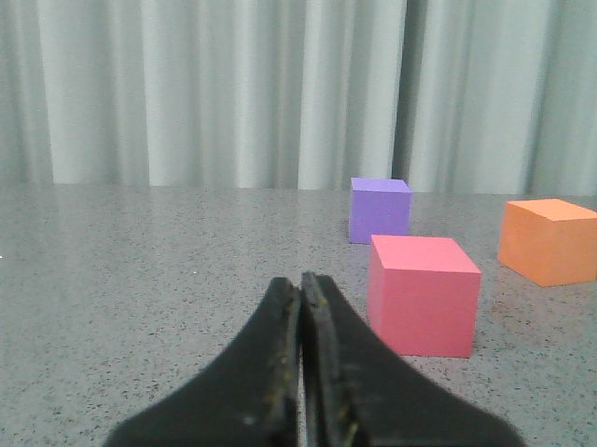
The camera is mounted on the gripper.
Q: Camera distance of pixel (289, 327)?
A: 4 in.
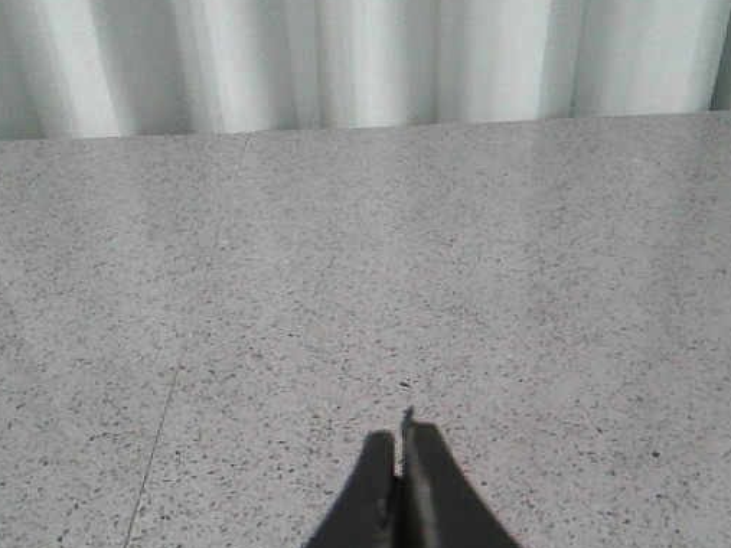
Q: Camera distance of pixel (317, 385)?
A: 15 in.
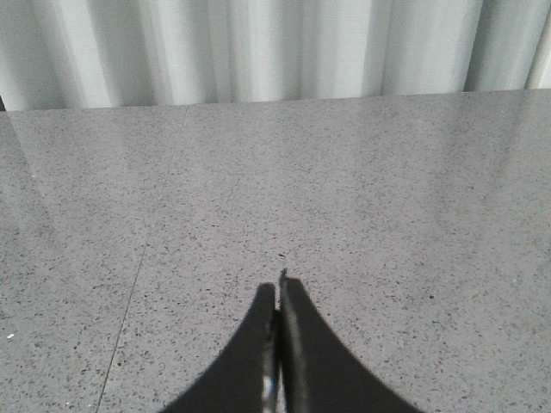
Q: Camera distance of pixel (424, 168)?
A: 19 in.
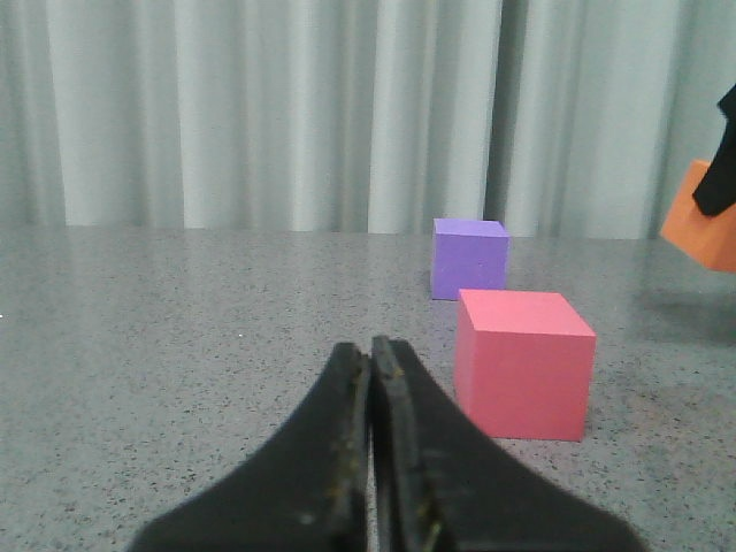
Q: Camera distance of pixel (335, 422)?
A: 3 in.
